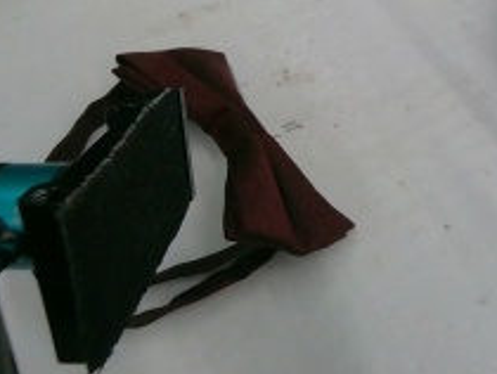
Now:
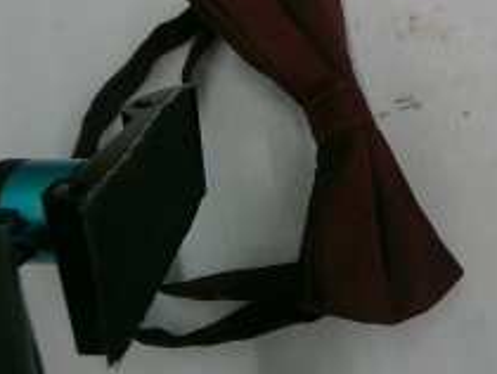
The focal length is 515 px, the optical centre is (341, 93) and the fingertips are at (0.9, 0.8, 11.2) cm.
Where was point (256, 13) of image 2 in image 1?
[166, 75]
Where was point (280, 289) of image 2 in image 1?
[216, 265]
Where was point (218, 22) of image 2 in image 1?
[139, 88]
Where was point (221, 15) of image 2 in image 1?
[140, 82]
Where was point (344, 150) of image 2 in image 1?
[245, 150]
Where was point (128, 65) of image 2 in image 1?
[70, 134]
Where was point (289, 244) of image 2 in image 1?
[218, 238]
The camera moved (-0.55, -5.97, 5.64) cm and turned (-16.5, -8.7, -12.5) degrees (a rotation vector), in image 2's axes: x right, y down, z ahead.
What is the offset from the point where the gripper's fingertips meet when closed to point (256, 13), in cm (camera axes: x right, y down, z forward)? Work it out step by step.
In image 1: (166, 75)
Lens distortion: small
With the camera's turn undone = (166, 75) rotated by (16.5, 8.7, 12.5) degrees = (266, -106)
Parallax in y = -106 - 13 = -119 px
Pixels from centre = -106 - 93 = -199 px
Depth = (focal length × move down - pixels from centre × move ahead) / parallax = (515 × (-5.97) - (-199) × 5.64) / (-119) = (-3074.55 - (-1122.36)) / (-119) = -1952.19 / (-119) = 16.4 cm
Right of the camera = (x - centre x) × depth / focal length = (256 - 341) × 16.4 / 515 = -2.7 cm
Down from the camera = (y - centre y) × depth / focal length = (13 - 93) × 16.4 / 515 = -2.5 cm
From the fingertips = (right, down, depth) - fingertips = (-2.7, -2.5, 16.4) - (0.9, 0.8, 11.2) = (-3.6, -3.3, 5.2) cm
Between the fingers? no
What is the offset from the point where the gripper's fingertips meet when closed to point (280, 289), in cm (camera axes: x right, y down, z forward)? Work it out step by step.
In image 1: (216, 265)
Lens distortion: small
With the camera's turn undone = (216, 265) rotated by (16.5, 8.7, 12.5) degrees = (284, 89)
Parallax in y = 89 - 289 = -200 px
Pixels from centre = 89 - 93 = -4 px
Depth = (focal length × move down - pixels from centre × move ahead) / parallax = (515 × (-5.97) - (-4) × 5.64) / (-200) = (-3074.55 - (-22.56)) / (-200) = -3051.99 / (-200) = 15.3 cm
Right of the camera = (x - centre x) × depth / focal length = (280 - 341) × 15.3 / 515 = -1.8 cm
Down from the camera = (y - centre y) × depth / focal length = (289 - 93) × 15.3 / 515 = 5.8 cm
From the fingertips = (right, down, depth) - fingertips = (-1.8, 5.8, 15.3) - (0.9, 0.8, 11.2) = (-2.7, 5.0, 4.1) cm
Between the fingers? no
